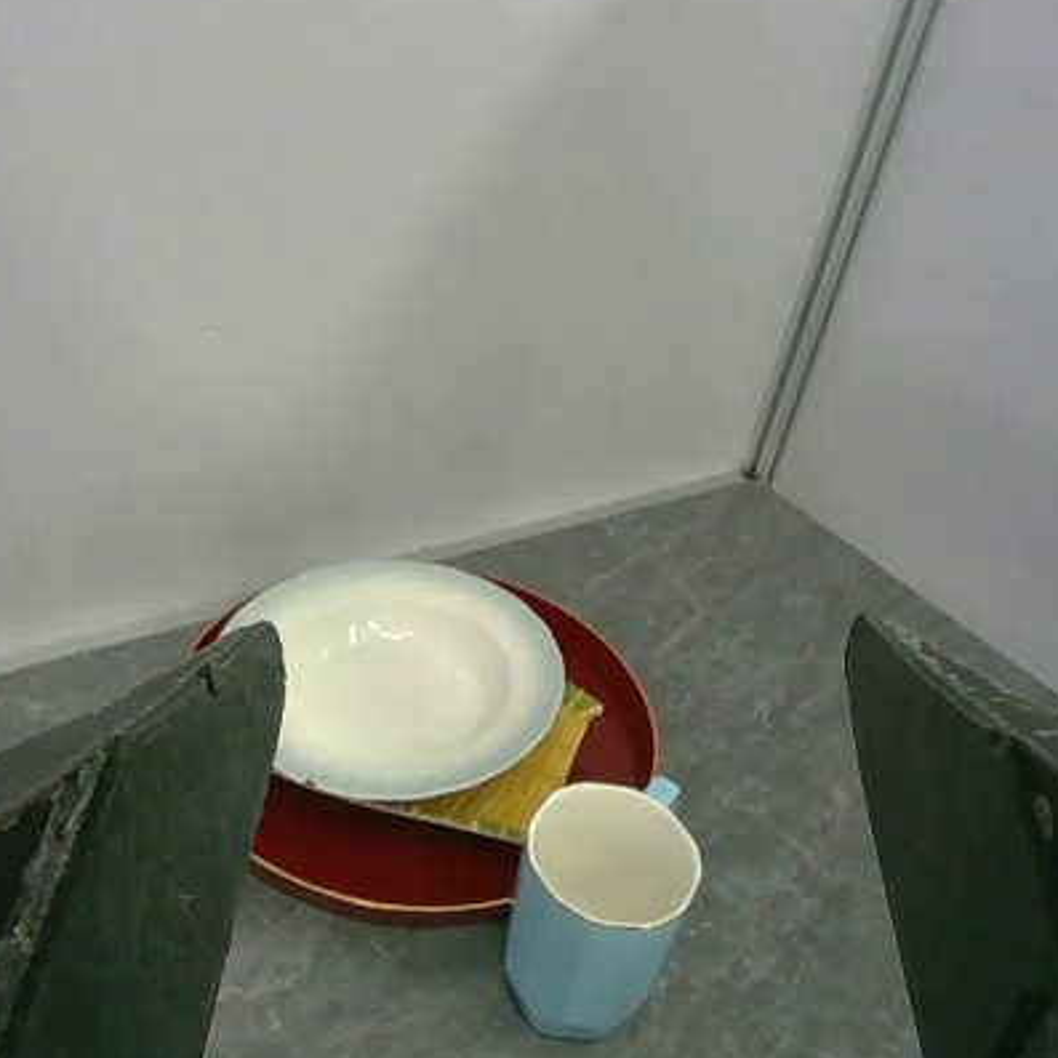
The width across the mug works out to 74 mm.
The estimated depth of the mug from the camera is 472 mm.
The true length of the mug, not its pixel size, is 120 mm.
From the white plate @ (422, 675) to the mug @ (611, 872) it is 233 mm.
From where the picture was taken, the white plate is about 667 mm away.
